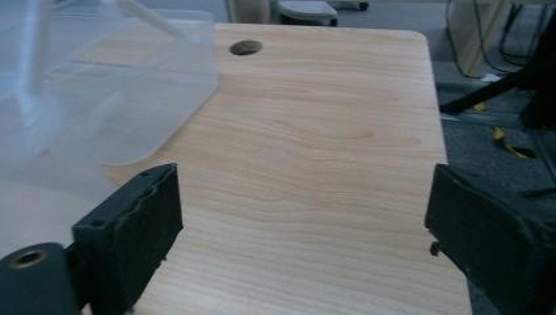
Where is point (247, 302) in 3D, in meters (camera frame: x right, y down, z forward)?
(-0.019, 0.091, 0.178)

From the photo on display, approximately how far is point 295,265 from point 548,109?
1552mm

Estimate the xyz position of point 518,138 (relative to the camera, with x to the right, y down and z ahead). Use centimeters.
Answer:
(105.2, -8.6, 122.7)

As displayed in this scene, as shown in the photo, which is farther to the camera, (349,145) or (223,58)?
(223,58)

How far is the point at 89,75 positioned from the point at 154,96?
20.5 centimetres

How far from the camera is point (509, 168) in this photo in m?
1.12

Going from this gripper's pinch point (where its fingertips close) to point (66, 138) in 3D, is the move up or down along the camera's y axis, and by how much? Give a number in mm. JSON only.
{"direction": "up", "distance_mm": 21}

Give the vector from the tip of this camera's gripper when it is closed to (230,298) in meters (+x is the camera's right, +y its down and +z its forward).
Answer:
(-0.039, 0.081, 0.068)

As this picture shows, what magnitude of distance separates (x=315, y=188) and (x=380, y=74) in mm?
200

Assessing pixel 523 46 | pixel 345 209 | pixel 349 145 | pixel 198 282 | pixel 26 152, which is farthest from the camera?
pixel 523 46

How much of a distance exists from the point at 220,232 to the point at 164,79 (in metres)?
0.15

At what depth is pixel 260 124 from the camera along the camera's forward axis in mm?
302

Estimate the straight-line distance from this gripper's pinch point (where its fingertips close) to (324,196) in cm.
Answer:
12.4

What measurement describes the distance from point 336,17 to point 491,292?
7.926ft

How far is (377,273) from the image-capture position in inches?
7.25

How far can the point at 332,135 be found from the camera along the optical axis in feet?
0.92

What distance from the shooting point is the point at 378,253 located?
0.635 feet

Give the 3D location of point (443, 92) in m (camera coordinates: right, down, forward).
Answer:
(0.895, -0.352, 1.516)

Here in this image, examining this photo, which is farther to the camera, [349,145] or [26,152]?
[349,145]

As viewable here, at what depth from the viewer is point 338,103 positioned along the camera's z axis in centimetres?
31.8

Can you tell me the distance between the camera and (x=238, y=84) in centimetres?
35.8

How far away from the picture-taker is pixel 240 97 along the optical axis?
33.8 centimetres

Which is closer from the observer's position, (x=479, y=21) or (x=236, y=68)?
(x=236, y=68)

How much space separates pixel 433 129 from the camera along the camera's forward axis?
27.8 centimetres

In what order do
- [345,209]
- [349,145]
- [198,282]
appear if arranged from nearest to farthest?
[198,282]
[345,209]
[349,145]

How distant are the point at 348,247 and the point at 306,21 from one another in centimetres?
227.5

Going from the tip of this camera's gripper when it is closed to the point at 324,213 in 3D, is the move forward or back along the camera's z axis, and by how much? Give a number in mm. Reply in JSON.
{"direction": "forward", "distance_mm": 107}
